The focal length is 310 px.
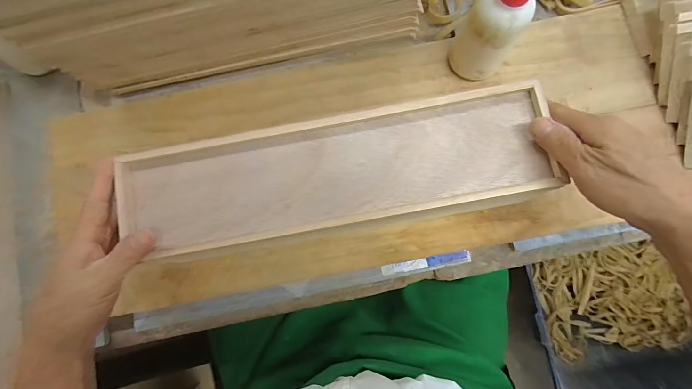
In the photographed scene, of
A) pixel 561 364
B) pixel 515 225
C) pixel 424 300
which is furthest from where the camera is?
pixel 561 364

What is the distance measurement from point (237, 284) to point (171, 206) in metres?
0.134

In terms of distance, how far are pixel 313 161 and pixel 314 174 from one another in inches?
0.48

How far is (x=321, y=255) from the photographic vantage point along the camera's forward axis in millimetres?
356

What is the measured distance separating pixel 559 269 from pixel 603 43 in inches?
31.00

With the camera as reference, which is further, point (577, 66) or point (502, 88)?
point (577, 66)

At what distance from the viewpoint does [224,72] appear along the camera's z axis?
408 millimetres

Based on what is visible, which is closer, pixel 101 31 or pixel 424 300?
pixel 101 31

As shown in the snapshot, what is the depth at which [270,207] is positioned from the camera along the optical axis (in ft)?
0.907

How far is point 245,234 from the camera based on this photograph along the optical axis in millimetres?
272

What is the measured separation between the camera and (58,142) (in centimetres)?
37.9

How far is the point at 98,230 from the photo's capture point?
0.266 metres

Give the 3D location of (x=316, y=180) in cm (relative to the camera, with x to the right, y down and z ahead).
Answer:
(-2.7, -1.2, 27.7)

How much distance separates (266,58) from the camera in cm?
38.1

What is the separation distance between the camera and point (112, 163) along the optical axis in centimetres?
28.1

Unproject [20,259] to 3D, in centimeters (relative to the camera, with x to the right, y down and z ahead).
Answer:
(-38.4, 7.6, 36.9)

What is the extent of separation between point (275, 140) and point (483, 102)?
19.2 cm

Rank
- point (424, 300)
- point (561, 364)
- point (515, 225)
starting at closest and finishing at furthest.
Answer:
point (515, 225) → point (424, 300) → point (561, 364)

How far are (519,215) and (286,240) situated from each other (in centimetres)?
26.2

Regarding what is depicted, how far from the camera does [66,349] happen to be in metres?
0.253

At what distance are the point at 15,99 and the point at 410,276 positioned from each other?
0.554m

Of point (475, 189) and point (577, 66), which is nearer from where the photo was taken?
point (475, 189)

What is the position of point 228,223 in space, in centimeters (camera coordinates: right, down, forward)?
(-10.3, 2.6, 27.4)
